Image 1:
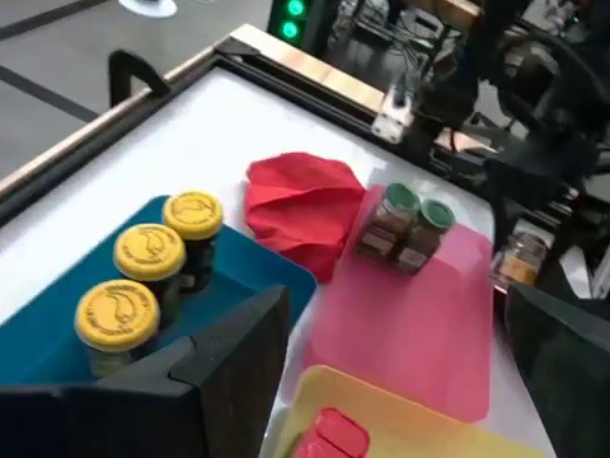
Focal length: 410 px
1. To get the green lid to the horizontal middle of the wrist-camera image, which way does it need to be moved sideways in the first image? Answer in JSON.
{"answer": "left"}
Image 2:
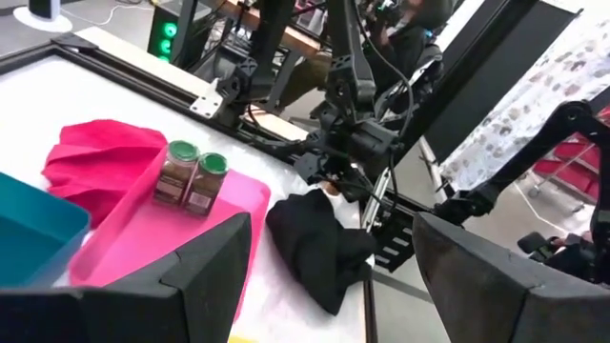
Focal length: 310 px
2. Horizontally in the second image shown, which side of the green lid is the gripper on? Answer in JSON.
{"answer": "right"}
